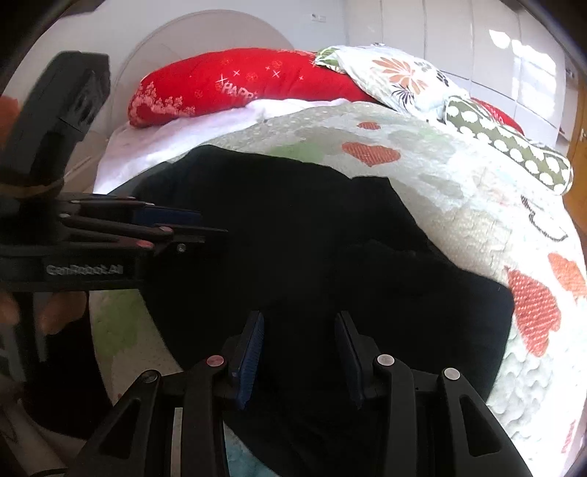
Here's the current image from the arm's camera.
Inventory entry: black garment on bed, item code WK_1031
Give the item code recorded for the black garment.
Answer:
WK_1031
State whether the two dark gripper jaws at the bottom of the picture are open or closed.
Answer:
The jaws are open, with a gap between their tips.
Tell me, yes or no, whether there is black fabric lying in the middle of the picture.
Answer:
Yes, a piece of black fabric lies in the middle.
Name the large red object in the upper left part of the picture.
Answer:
It is a red pillow with a pale pattern on it.
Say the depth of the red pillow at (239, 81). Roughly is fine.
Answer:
Approx. 545mm
